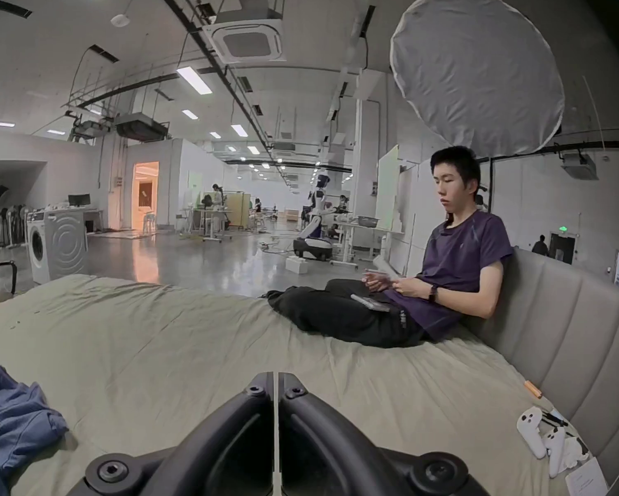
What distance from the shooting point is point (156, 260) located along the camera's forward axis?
330.2 centimetres

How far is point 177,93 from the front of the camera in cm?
519.7

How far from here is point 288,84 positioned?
5.764m

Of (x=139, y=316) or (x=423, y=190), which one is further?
(x=423, y=190)

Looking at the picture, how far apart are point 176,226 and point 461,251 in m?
7.025

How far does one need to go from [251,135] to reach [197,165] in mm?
2010

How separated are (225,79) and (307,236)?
148.30 inches

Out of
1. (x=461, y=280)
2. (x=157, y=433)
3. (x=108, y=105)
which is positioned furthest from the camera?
(x=108, y=105)

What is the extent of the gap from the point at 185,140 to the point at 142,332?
737.3cm

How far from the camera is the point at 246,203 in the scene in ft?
22.187

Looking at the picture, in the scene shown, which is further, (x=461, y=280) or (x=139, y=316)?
(x=461, y=280)

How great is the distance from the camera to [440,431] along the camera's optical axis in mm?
315

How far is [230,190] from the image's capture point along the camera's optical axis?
22.420 ft

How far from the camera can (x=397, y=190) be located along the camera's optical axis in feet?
12.674

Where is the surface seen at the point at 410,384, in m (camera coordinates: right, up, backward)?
(0.253, -0.314, -0.465)

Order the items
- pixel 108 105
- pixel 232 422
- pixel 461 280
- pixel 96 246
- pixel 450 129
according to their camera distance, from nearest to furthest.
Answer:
1. pixel 232 422
2. pixel 461 280
3. pixel 450 129
4. pixel 96 246
5. pixel 108 105

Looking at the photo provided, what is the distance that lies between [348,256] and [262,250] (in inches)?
68.27

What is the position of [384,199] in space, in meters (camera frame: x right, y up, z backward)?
(1.390, 0.904, -4.153)

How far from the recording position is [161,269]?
286.5cm

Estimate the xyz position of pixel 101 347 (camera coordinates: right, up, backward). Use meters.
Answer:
(-0.521, -0.239, -0.389)

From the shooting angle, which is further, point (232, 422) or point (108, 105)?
point (108, 105)

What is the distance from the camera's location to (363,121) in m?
5.603

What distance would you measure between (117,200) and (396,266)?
26.055 ft
